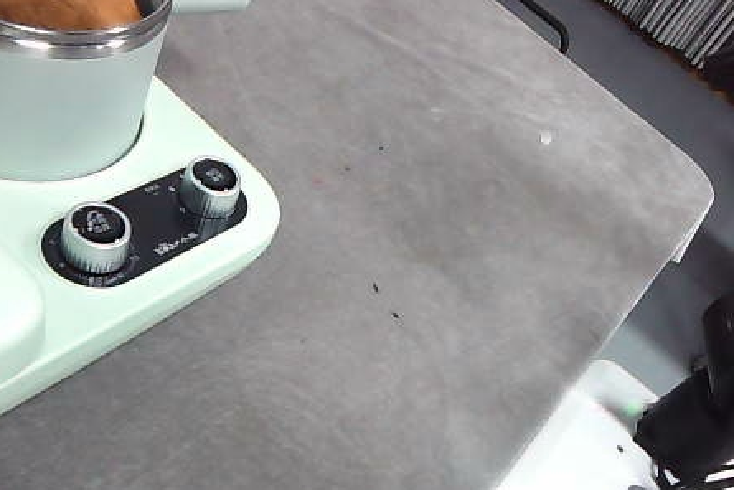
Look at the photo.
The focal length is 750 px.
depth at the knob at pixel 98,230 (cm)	38.4
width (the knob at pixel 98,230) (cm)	3.3
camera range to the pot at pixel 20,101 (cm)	36.4
